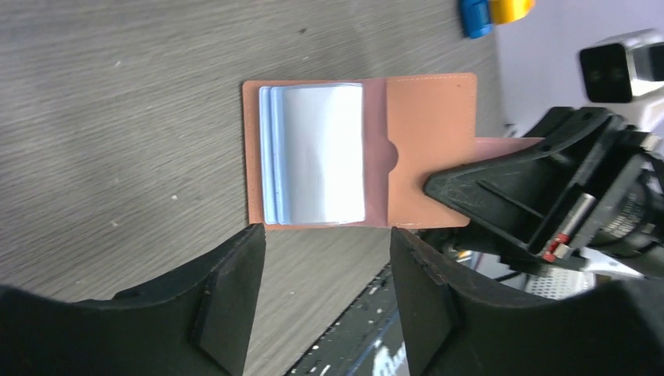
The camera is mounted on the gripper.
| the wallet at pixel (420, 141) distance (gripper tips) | 0.110 metres. |
